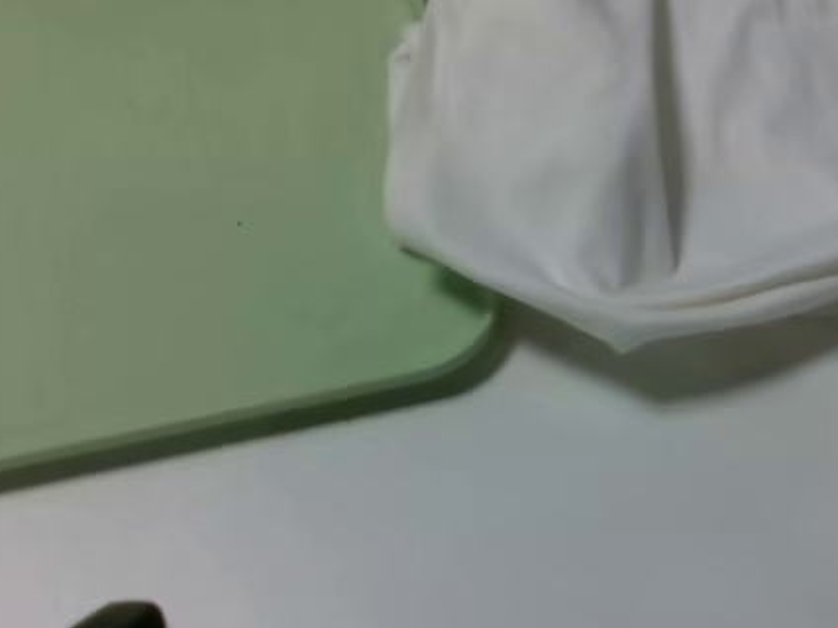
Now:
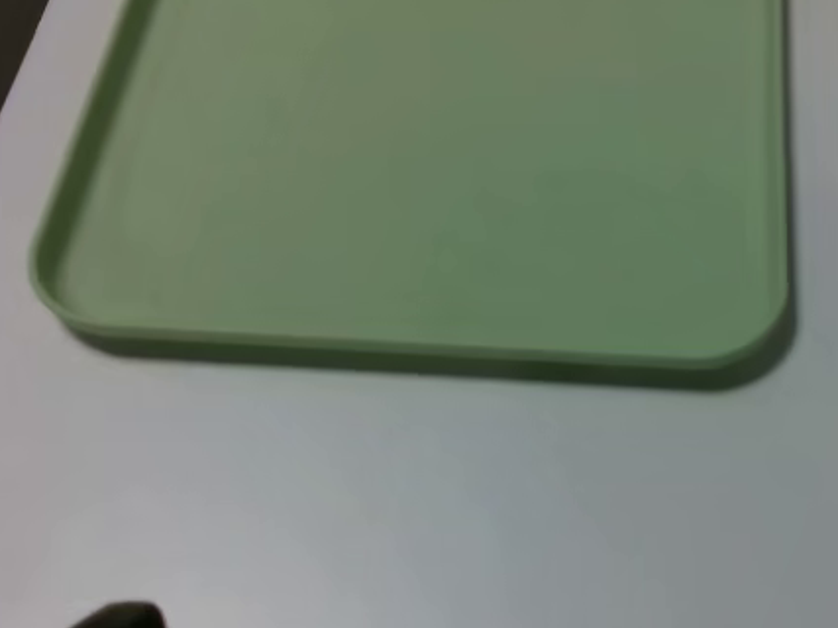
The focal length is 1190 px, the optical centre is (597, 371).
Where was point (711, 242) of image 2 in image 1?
[412, 251]
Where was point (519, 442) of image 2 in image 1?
[265, 503]
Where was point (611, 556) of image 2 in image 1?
[387, 589]
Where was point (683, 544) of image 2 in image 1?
[457, 555]
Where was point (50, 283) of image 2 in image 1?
out of view
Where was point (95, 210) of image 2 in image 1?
out of view
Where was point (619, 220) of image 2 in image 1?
[314, 253]
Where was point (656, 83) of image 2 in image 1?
[318, 106]
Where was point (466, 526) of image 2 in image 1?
[230, 604]
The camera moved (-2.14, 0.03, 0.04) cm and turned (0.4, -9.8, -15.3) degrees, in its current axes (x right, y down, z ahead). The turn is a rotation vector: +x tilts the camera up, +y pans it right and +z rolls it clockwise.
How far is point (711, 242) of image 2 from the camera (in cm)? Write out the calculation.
Same point in image 1: (412, 251)
Lens distortion: small
Corrected for the turn = (412, 251) rotated by (-0.4, 9.8, 15.3) degrees = (651, 243)
Disparity in x = 651 - 711 = -60 px
Pixels from centre = 651 - 597 = 54 px
Depth = (focal length * move right - pixels from centre * move ahead) / disparity = (1190 * (-2.14) - 54 * 0.04) / (-60) = (-2546.6 - 2.16) / (-60) = -2548.76 / (-60) = 42.5 cm
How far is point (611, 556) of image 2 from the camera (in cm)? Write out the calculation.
Same point in image 1: (387, 589)
Lens distortion: small
Corrected for the turn = (387, 589) rotated by (-0.4, 9.8, 15.3) degrees = (540, 558)
Disparity in x = 540 - 611 = -71 px
Pixels from centre = 540 - 597 = -57 px
Depth = (focal length * move right - pixels from centre * move ahead) / disparity = (1190 * (-2.14) - (-57) * 0.04) / (-71) = (-2546.6 - (-2.28)) / (-71) = -2544.32 / (-71) = 35.8 cm
